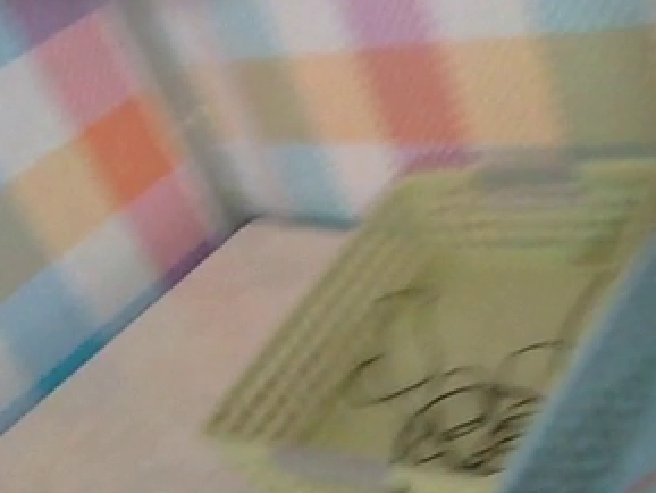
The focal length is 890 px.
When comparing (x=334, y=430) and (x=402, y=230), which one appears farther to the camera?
(x=402, y=230)

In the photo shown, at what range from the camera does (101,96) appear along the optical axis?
893 mm

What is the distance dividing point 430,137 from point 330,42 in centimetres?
11.7

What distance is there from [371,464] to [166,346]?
1.286ft

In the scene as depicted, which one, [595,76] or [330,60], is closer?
[595,76]

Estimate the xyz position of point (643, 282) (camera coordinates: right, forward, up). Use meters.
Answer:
(0.179, 0.502, -0.021)

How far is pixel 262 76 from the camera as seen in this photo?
850 mm

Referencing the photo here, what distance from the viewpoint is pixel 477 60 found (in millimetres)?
676

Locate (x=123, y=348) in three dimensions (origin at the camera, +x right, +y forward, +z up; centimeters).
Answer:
(-18.9, 82.6, -9.5)

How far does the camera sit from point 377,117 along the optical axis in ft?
2.570

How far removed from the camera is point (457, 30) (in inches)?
26.49

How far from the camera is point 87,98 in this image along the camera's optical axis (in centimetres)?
88.3

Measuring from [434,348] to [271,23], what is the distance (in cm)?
33.7

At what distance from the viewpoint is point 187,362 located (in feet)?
2.506

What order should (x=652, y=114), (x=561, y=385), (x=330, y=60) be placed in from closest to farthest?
(x=561, y=385), (x=652, y=114), (x=330, y=60)

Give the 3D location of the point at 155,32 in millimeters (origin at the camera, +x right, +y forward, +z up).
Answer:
(-170, 905, 209)

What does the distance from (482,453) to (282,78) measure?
43.1cm

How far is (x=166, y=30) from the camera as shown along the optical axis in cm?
90.5

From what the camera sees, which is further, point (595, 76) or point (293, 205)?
point (293, 205)

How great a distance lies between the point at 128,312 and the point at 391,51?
1.310 feet

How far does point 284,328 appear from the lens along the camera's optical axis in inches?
23.24

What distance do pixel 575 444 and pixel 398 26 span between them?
1.255 ft

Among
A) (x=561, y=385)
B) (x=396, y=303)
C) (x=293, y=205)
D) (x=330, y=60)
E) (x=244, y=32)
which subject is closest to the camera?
(x=561, y=385)
